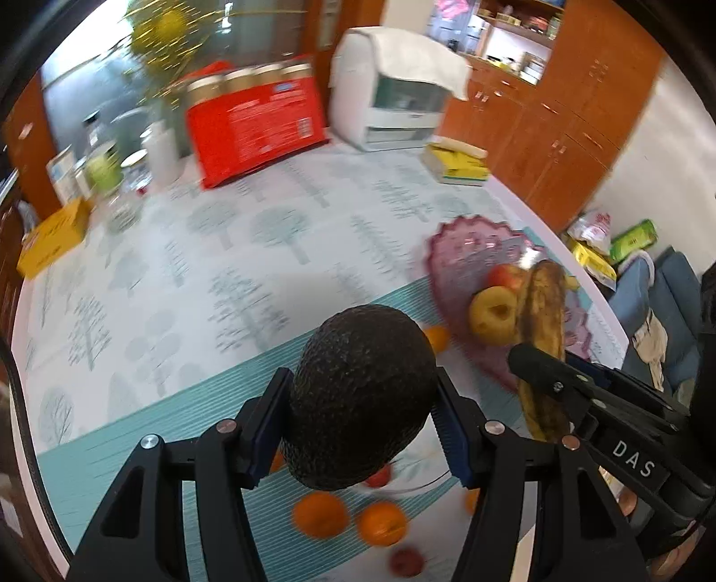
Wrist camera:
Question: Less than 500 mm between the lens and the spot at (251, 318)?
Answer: yes

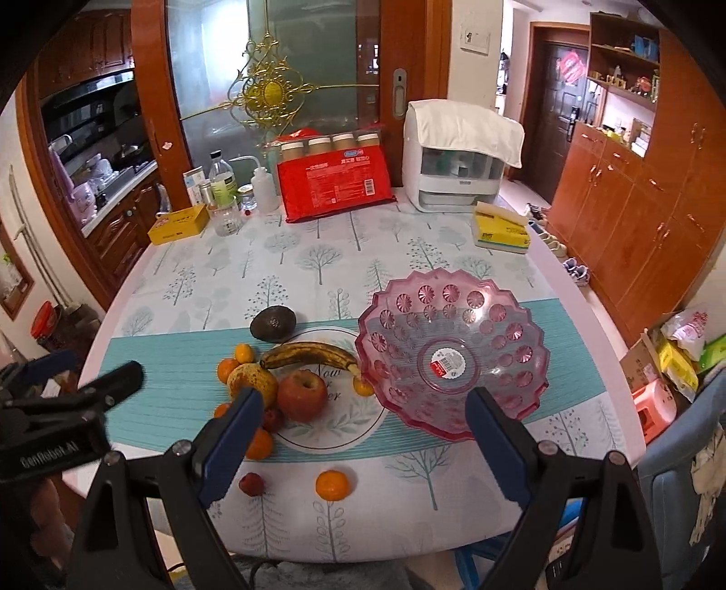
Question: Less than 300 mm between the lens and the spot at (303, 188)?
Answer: no

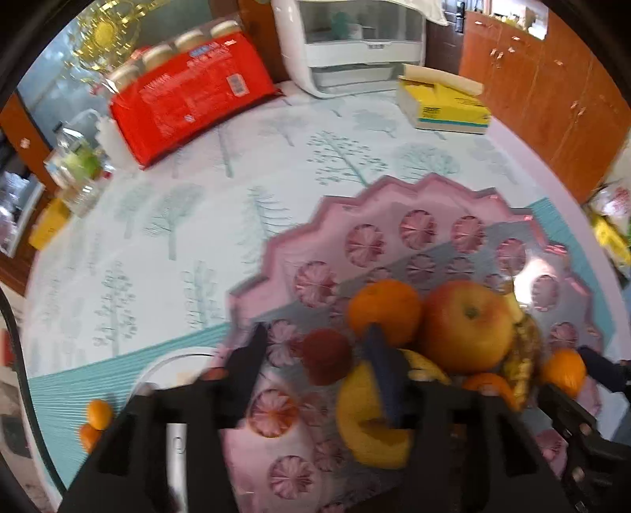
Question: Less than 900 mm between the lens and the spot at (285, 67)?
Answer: yes

